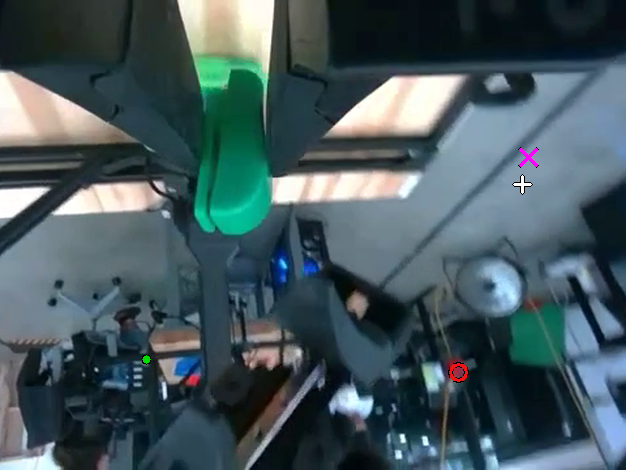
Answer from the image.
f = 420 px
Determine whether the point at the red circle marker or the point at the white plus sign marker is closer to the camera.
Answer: the point at the white plus sign marker
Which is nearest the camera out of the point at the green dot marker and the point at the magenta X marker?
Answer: the point at the green dot marker
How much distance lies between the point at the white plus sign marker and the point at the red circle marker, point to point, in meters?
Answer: around 2.17 metres
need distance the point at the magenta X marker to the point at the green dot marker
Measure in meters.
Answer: around 2.33 metres
